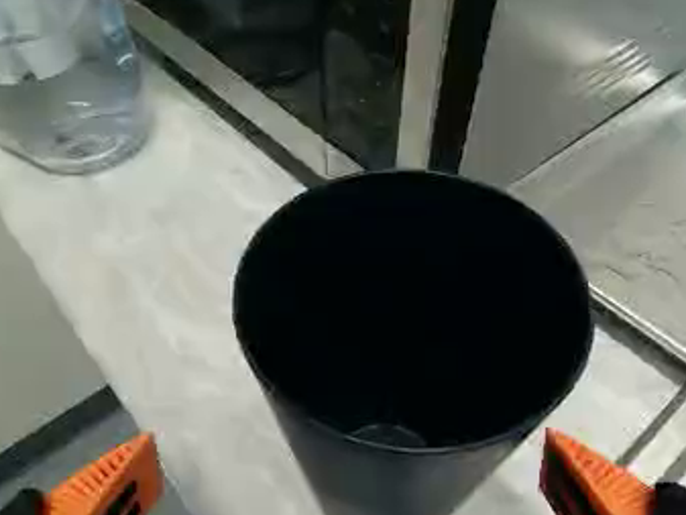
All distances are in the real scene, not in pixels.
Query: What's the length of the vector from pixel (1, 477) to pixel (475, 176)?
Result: roughly 1291mm
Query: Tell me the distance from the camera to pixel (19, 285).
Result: roughly 851mm
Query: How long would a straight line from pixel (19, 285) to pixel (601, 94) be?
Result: roughly 909mm
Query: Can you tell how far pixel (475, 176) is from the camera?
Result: roughly 308mm
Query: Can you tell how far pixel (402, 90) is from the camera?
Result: roughly 253mm
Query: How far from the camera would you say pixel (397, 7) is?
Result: roughly 232mm
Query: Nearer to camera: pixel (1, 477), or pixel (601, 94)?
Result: pixel (601, 94)
